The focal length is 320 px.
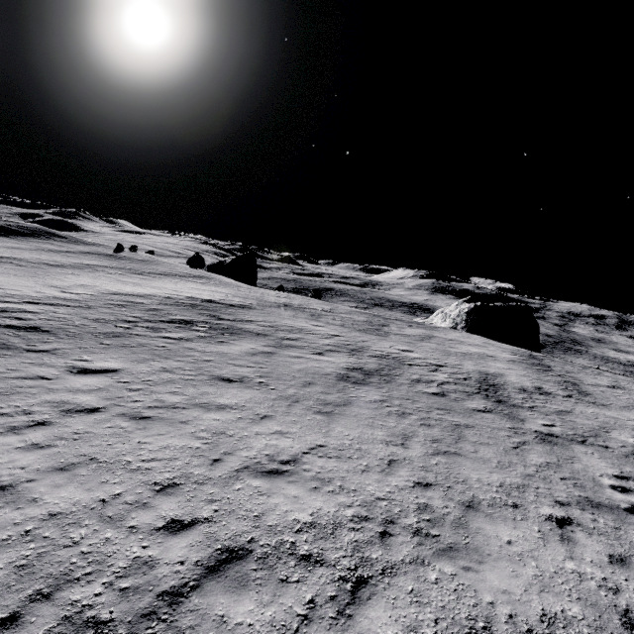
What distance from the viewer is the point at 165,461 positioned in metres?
7.40

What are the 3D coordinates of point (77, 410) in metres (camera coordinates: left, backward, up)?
(6.64, -8.80, -2.60)

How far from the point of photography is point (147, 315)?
20.6 meters

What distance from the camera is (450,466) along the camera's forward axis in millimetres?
9430

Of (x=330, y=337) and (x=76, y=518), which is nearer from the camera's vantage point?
(x=76, y=518)

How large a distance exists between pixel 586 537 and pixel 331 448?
248 inches

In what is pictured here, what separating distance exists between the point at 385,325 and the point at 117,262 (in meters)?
40.2

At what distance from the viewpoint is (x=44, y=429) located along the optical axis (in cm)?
774

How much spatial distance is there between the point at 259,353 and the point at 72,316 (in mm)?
10471

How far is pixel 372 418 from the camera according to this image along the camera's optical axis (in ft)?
38.6

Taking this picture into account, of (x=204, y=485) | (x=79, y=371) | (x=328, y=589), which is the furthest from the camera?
(x=79, y=371)

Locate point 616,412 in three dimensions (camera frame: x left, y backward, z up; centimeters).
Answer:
(-1697, -1795, -541)

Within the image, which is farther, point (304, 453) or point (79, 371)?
point (79, 371)

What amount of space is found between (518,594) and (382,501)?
275cm

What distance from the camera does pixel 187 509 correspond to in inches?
241

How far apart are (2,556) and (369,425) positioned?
918 cm

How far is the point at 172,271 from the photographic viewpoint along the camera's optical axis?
157 feet

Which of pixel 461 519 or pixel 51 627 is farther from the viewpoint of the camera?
pixel 461 519

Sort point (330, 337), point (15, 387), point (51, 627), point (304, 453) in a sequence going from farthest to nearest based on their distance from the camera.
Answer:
point (330, 337) > point (15, 387) > point (304, 453) > point (51, 627)

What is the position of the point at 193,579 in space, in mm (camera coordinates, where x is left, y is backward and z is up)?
(1885, -4844, -4004)

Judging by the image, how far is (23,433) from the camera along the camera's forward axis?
7.46 meters

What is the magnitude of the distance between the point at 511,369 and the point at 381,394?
50.5 feet

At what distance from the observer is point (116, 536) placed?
5309 mm
